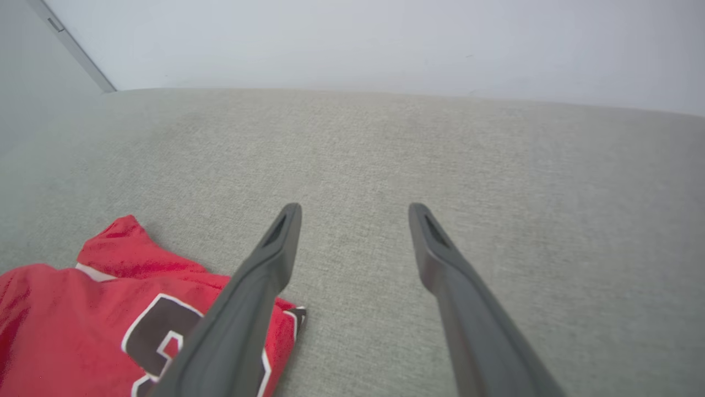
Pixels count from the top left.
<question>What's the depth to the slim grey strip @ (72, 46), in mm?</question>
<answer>739</answer>
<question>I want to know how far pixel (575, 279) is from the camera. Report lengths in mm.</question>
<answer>172</answer>
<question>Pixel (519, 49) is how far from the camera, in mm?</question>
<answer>426</answer>
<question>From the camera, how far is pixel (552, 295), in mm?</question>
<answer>167</answer>
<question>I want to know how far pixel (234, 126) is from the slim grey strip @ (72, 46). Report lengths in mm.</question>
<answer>848</answer>
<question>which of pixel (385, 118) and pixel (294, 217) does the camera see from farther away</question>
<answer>pixel (385, 118)</answer>
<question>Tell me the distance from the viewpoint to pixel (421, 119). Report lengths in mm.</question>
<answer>310</answer>
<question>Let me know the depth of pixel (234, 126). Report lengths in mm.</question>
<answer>343</answer>
